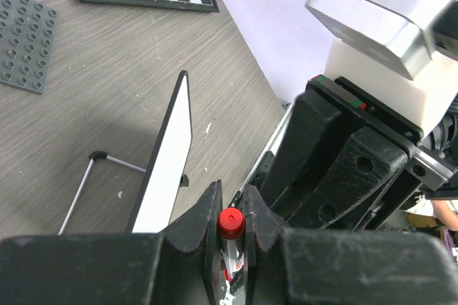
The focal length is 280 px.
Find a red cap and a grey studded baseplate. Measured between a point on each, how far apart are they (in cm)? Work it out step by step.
Red cap: at (230, 218), depth ~ 10.0 cm
Grey studded baseplate: at (9, 22), depth ~ 35.0 cm
Difference in the image plane ~ 34.3 cm
Depth difference = 35.0 - 10.0 = 25.0 cm
Straight-line distance = sqrt(difference in the image plane**2 + depth difference**2) = sqrt(34.3**2 + 25.0**2) = 42.4 cm
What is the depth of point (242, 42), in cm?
72.1
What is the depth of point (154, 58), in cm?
51.5
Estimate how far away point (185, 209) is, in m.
0.52
